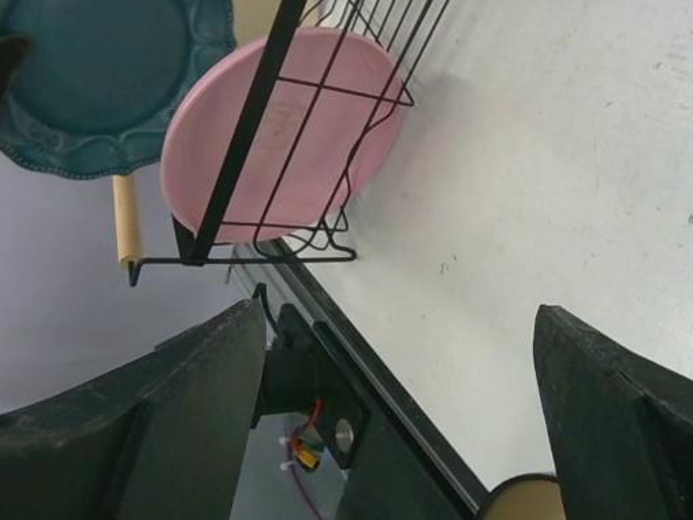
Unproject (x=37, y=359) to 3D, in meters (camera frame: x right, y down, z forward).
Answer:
(-0.392, 0.126, 0.803)

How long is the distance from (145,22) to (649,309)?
404 millimetres

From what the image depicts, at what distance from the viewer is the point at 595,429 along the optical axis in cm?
9.7

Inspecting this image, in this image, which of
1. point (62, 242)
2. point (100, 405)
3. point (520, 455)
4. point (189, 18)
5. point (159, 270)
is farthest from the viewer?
point (159, 270)

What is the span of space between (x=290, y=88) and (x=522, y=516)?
0.296m

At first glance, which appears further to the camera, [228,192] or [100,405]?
[228,192]

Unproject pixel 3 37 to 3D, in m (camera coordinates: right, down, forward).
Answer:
(-0.218, -0.143, 0.397)

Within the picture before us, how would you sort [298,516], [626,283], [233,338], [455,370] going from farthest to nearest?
[298,516] > [455,370] > [626,283] > [233,338]

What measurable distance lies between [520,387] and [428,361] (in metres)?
0.099

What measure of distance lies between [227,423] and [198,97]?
0.978ft

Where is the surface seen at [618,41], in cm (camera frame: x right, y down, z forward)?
(15.5, -12.4, 31.9)

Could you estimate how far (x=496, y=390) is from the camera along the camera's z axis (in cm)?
39.6

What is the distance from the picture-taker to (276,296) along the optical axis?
2.377 ft

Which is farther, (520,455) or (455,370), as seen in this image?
(455,370)

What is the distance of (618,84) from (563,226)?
3.47 inches

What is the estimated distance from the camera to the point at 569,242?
346mm

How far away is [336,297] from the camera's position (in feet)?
1.958

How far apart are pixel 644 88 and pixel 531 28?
0.104 metres

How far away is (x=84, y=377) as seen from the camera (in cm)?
84.5

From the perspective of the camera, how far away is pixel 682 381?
0.089m

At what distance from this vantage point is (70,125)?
471mm

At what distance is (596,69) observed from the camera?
332 mm

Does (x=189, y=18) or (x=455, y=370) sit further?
(x=189, y=18)
